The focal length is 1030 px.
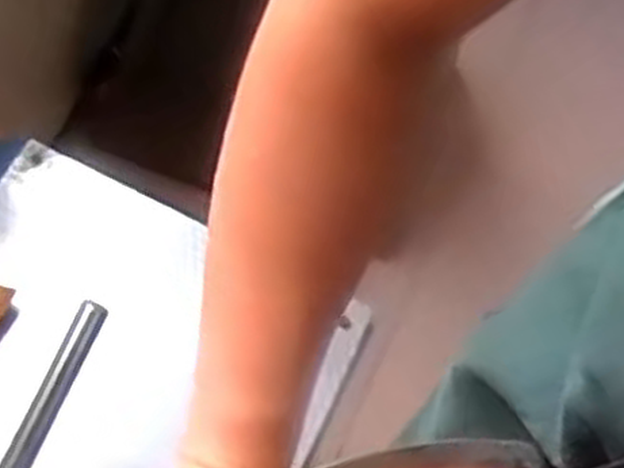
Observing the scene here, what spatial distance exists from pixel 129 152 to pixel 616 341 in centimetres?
113.2

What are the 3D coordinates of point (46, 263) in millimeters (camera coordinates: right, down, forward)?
(-242, 27, 919)

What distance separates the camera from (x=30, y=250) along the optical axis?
3.010 ft

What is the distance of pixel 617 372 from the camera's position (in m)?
0.47

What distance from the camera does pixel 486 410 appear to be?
0.61m

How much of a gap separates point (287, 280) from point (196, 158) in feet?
3.75

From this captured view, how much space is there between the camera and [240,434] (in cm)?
45.2

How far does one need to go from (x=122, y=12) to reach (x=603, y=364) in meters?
1.12

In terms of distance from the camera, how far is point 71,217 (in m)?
0.93

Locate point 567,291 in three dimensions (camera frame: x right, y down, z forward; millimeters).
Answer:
(137, 31, 579)

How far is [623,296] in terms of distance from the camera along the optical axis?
49.2 cm

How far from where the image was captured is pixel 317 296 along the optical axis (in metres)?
0.45

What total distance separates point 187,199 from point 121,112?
0.534ft

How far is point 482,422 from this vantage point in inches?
23.77

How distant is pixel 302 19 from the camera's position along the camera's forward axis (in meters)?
0.40

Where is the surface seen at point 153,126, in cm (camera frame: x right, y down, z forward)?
(-24.0, -16.3, 153.5)
